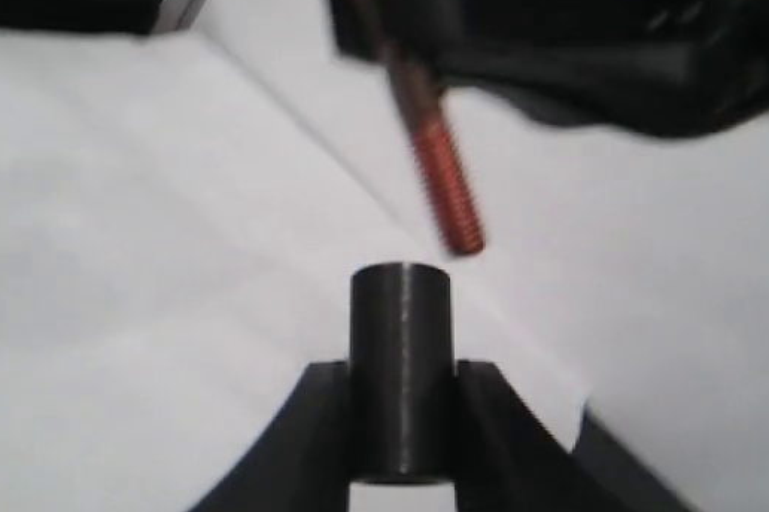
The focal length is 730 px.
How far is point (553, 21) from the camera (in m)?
0.131
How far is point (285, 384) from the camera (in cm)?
52.5
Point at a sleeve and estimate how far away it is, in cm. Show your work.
Location: (401, 319)
Opposite edges: (401, 262), (401, 484)
Size in the image = 484 - 262 = 222 px
Physical size ≈ 3.4 cm
Depth = focal length × physical size / size in the image = 730 × 3.4 / 222 = 11.2 cm
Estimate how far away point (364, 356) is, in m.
0.115
